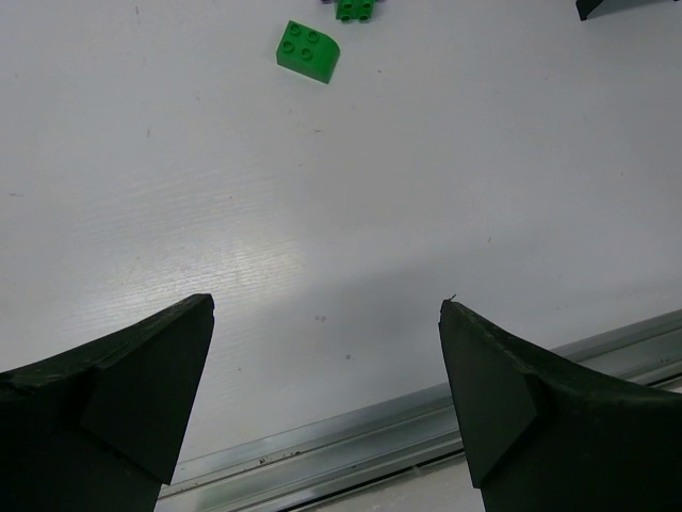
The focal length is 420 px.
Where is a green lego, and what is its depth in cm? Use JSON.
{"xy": [309, 52], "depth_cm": 34.4}
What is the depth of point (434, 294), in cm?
36.4
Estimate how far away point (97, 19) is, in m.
0.349
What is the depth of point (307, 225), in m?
0.356
